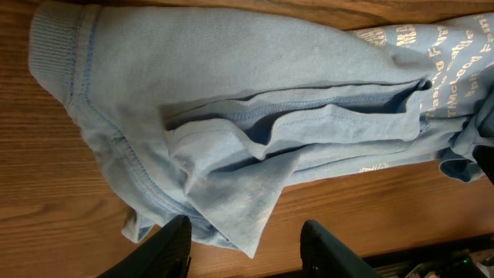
How far would the fingers have to move in a straight line to touch the grey cloth located at <232, 104>?
A: 5.4 cm B: 8.2 cm
B
